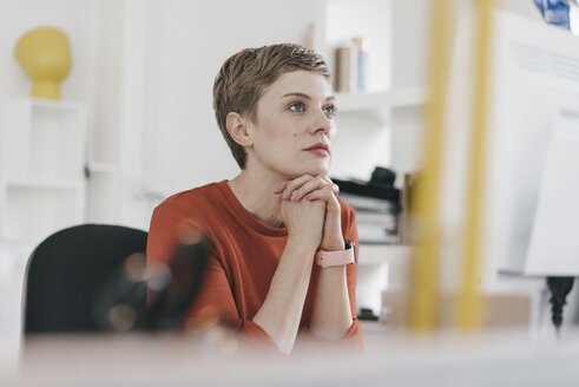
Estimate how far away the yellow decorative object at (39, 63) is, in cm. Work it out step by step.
Opposite edges: (44, 26), (44, 98)
True size ≈ 32.4 cm
Size in pixels = 98 - 26 = 72 px
Focal length ≈ 690 px
Distance from the camera = focal length · true size / size in pixels = 690 · 32.4 / 72 = 310.5 cm
